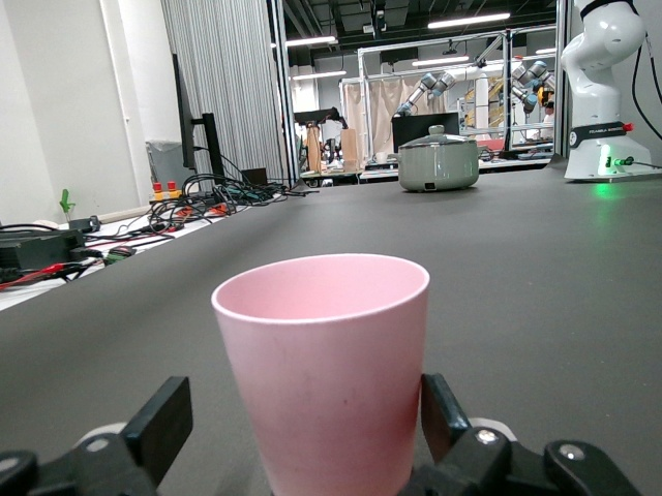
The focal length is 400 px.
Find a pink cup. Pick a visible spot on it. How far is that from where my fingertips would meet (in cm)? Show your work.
Where the fingertips would meet: pixel (309, 403), depth ≈ 16.4 cm
Pink cup: pixel (323, 331), depth ≈ 10.9 cm
Ahead = object depth - fingertip depth = 10.9 - 16.4 = -5.5 cm
Right of the fingertips ≈ 0.7 cm
Down from the fingertips ≈ -4.1 cm
Distance = √(ahead² + right² + down²) = √((-5.5)² + 0.7² + (-4.1)²) = 6.9 cm
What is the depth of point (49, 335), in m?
0.344
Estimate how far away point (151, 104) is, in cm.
260.3
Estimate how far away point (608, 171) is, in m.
1.034
